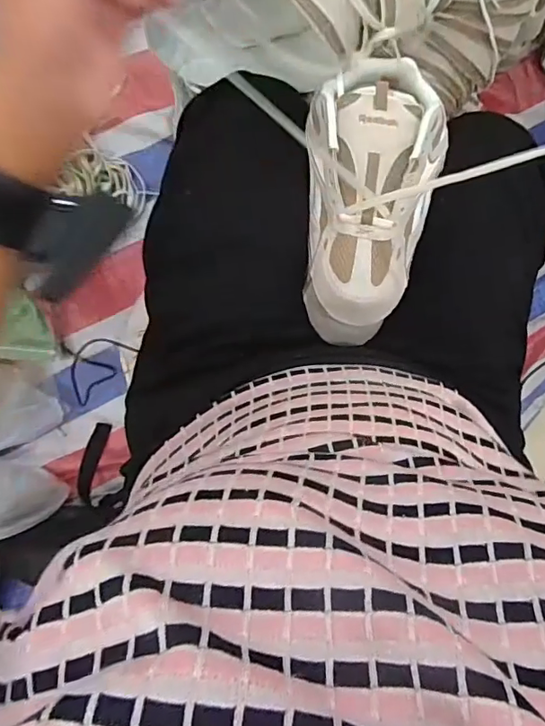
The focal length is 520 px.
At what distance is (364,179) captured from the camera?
435 millimetres

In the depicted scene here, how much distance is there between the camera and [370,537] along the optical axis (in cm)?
21.4

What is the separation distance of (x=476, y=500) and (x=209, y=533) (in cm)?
11.3

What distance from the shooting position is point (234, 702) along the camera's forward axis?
154mm

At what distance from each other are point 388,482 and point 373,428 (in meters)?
0.080

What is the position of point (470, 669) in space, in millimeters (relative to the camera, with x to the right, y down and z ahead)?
(61, 90, 153)

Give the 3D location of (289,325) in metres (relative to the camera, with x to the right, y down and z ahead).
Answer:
(0.024, -0.040, 0.516)

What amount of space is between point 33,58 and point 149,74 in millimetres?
589

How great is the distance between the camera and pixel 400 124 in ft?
1.381

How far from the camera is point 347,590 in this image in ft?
0.585

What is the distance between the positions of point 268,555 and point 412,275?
0.380 meters

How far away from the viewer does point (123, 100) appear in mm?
780

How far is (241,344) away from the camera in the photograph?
19.69 inches

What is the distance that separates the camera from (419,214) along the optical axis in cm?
47.1

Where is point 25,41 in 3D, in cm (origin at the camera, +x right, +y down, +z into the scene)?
(-11.1, -15.3, 25.5)

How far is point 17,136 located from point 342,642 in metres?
0.273

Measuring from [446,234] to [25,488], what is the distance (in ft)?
2.148

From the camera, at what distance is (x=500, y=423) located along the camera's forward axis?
0.489m
